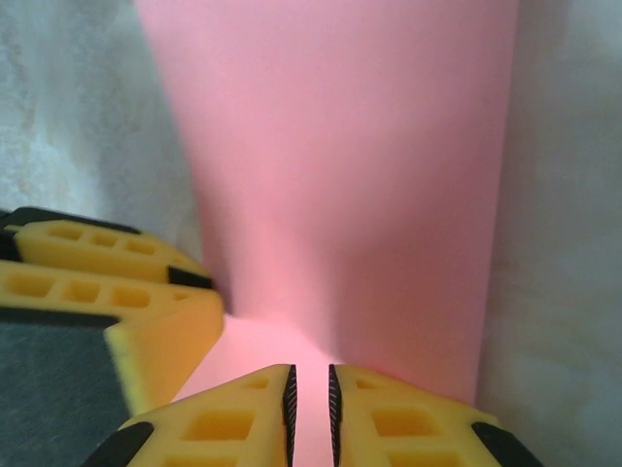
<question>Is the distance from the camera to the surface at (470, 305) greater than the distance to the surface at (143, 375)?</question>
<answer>No</answer>
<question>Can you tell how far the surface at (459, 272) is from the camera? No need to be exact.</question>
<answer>0.08 meters</answer>
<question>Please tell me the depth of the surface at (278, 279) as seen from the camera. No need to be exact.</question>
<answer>0.11 meters</answer>
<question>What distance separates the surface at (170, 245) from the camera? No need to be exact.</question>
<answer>0.14 meters</answer>
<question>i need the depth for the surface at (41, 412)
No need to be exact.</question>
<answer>0.09 meters</answer>
